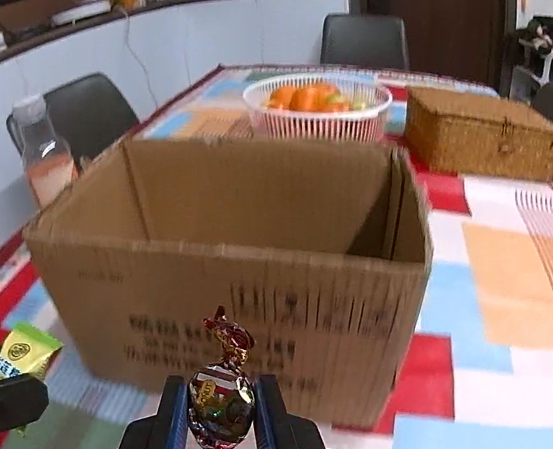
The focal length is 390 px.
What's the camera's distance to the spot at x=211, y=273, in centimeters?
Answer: It's about 18.4 cm away.
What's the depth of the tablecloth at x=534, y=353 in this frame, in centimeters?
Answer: Close to 29.1 cm.
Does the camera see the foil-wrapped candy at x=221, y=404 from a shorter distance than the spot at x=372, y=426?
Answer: yes
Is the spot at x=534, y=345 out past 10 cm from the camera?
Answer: yes
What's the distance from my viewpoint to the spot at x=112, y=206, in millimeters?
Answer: That's 308 mm.
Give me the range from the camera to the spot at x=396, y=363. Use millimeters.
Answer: Roughly 197 mm.
